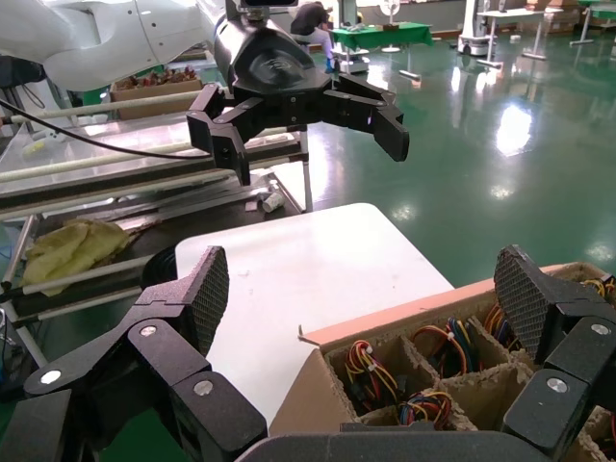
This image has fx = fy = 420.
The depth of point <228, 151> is 0.274 m.
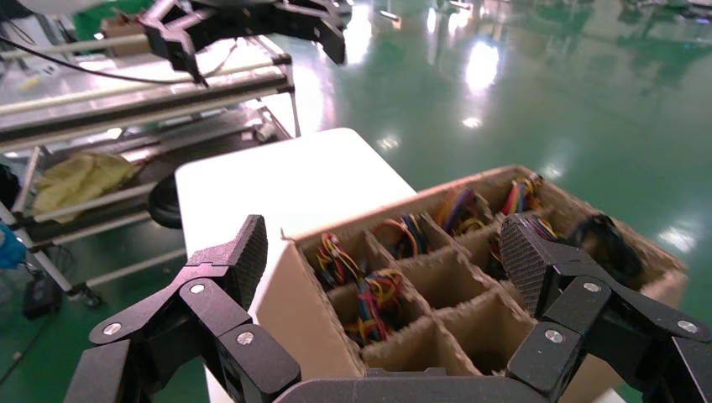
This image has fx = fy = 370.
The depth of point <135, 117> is 1.229 m.
